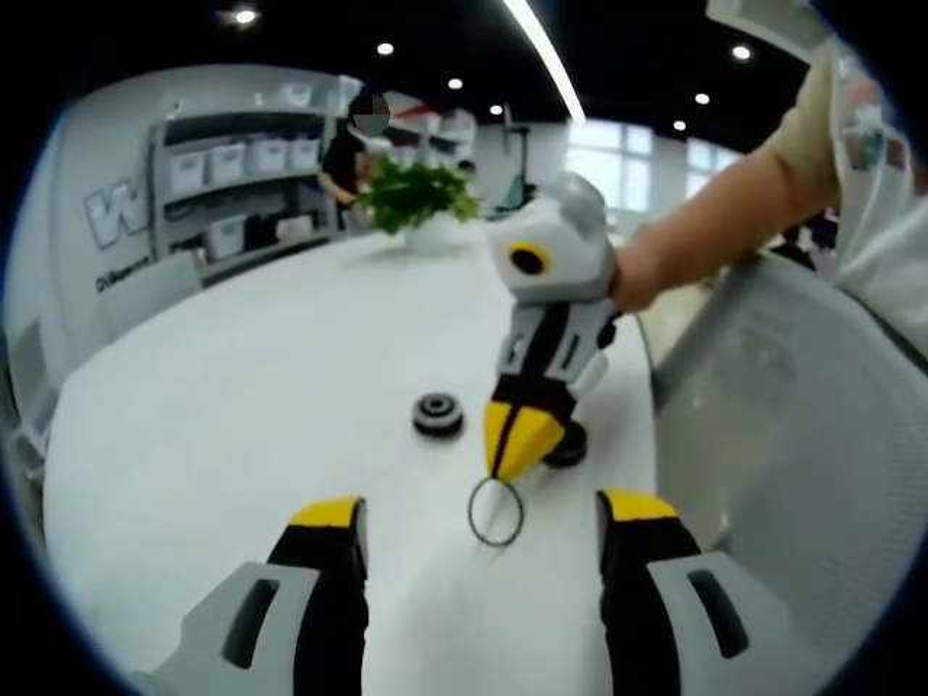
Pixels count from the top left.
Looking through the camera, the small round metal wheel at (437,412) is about 0.239 m away.
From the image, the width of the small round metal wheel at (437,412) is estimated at 0.040 m.
